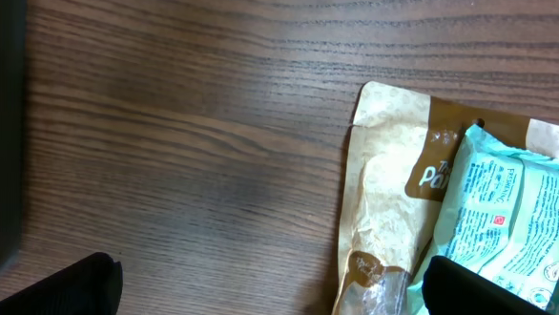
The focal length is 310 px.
need to line up on the tan PanTree pouch, how much each way
In cm, please.
right by 9.0 cm, then up by 0.9 cm
Moving forward 6 cm along where it's aimed, does the hand stay short of the tan PanTree pouch? (Y/N)
Y
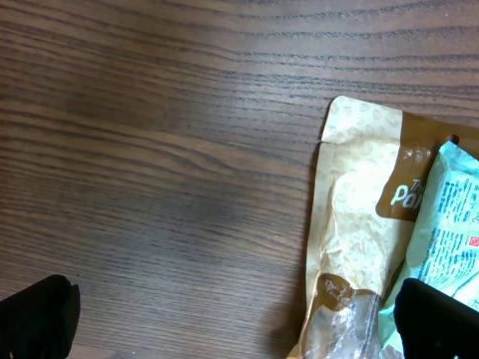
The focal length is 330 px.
need to line up on the tan snack bag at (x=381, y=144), how much each way
In cm, please.
right by 8.9 cm, then up by 0.8 cm
Moving forward 3.5 cm along where it's aimed, does the hand stay short of the teal pack at (x=477, y=249)? (Y/N)
Y
